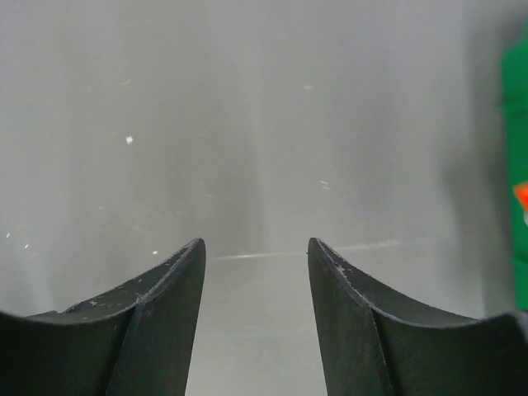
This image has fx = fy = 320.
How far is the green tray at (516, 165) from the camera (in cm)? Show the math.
True span ≈ 21.3 cm
Opposite edges: (514, 45), (514, 298)
Span in the image = 298 − 45 = 253 px
Depth = focal length × true span / span in the image = 320 × 21.3 / 253 = 26.9 cm
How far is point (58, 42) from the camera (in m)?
0.29
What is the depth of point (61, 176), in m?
0.31
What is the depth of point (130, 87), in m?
0.29
